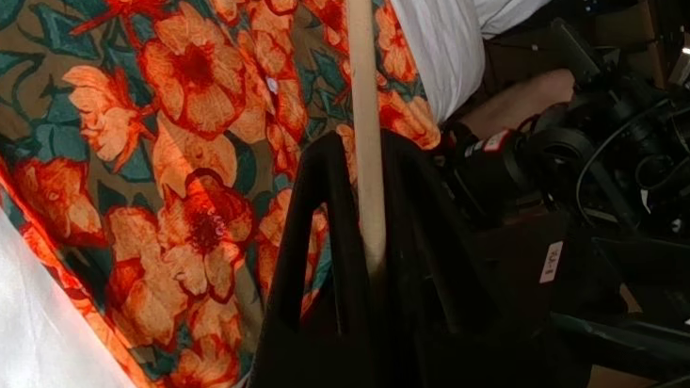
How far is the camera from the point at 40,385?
1.122 ft

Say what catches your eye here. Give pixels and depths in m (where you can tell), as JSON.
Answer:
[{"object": "shirt", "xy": [155, 54], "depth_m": 0.428}, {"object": "hanger wire", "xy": [358, 25]}]

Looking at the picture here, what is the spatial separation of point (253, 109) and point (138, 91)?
0.114 meters

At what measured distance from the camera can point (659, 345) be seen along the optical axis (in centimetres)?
35.7

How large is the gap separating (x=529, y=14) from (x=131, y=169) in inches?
53.09

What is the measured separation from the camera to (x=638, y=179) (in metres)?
0.659

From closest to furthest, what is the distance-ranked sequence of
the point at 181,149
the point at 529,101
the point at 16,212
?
the point at 16,212 < the point at 181,149 < the point at 529,101

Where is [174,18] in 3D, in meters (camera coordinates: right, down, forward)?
(-0.129, -0.132, 0.446)

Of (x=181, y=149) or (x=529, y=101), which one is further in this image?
(x=529, y=101)

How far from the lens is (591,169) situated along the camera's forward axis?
0.669m

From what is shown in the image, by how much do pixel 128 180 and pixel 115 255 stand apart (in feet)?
0.174

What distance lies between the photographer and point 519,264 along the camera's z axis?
43.4 cm

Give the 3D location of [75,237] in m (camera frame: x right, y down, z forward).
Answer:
(-0.167, 0.027, 0.363)

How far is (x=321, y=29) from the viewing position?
583 mm

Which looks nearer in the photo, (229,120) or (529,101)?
(229,120)

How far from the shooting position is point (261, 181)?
1.667ft

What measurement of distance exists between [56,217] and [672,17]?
1471 millimetres

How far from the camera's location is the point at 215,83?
472 mm
